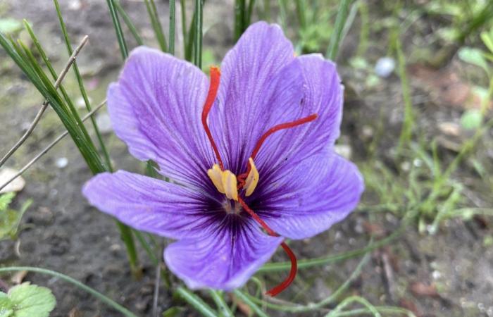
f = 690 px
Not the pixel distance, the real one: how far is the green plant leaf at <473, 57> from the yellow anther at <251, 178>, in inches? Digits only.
5.0
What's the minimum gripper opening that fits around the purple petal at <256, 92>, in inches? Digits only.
0.8
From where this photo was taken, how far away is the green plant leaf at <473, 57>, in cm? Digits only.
25.2
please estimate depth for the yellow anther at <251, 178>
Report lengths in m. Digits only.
0.165
